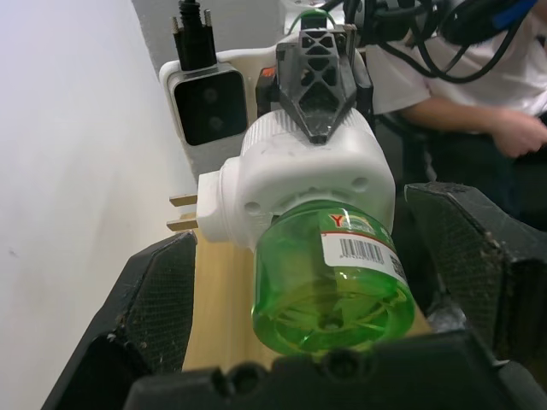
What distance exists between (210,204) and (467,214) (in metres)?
0.082

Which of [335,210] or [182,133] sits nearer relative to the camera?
[335,210]

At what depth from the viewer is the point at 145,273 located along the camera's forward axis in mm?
75

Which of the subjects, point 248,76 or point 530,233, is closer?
point 530,233

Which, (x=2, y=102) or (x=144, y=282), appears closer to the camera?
(x=144, y=282)

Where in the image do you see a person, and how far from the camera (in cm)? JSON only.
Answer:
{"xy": [461, 94], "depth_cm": 83.5}

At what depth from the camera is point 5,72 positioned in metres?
0.308

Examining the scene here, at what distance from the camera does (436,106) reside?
0.828m

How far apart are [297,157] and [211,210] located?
38 millimetres

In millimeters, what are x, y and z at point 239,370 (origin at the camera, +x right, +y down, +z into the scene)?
(-6, 30, 61)

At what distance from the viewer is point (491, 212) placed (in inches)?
2.90

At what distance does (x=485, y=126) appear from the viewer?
2.620 feet

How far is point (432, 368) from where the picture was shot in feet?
0.173

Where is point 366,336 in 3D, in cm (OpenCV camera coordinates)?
(2.6, 3.8, 9.6)

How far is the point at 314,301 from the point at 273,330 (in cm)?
1.6

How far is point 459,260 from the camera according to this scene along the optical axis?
0.252 feet

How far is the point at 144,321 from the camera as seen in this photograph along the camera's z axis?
69 mm

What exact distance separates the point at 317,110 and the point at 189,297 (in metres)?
0.072
